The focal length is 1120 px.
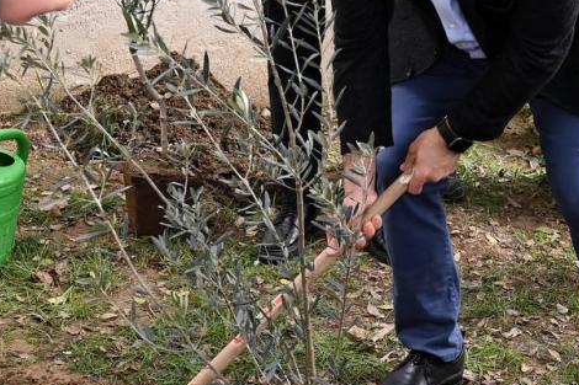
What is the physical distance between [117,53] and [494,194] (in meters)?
2.09

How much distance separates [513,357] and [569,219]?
81cm

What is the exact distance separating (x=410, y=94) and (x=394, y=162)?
0.21m

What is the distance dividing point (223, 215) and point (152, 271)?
1.38 ft

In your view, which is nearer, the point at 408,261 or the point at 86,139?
the point at 408,261

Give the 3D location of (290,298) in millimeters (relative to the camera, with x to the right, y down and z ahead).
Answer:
(1, 246, 2608)

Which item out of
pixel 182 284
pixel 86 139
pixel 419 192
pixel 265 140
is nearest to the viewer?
pixel 265 140

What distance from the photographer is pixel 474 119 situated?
9.73 feet

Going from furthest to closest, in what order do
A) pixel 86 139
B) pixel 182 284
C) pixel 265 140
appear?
pixel 86 139, pixel 182 284, pixel 265 140

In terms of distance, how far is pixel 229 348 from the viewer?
2.91m

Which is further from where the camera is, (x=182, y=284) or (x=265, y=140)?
(x=182, y=284)

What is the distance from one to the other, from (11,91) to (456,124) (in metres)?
3.27

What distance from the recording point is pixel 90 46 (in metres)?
5.75

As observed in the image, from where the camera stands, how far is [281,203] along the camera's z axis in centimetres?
451

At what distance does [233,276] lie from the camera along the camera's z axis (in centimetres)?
262

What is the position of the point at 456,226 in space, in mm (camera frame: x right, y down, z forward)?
(726, 150, 4893)

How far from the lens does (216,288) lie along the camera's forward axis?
2885 mm

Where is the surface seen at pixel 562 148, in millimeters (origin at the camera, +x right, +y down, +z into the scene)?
(753, -123, 3106)

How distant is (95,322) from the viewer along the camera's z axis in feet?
13.0

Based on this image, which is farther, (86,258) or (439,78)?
(86,258)

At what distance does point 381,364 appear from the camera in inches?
147

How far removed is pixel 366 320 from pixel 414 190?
3.33ft

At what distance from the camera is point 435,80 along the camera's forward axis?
3.28 metres
